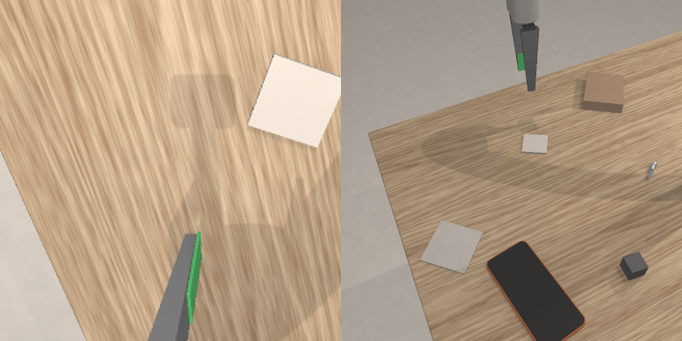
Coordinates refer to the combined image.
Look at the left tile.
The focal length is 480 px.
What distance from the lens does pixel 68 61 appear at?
1.040 feet

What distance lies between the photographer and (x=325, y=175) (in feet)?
1.079

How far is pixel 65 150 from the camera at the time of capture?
0.345 m

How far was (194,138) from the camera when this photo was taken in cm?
32.9

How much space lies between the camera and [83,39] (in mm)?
310
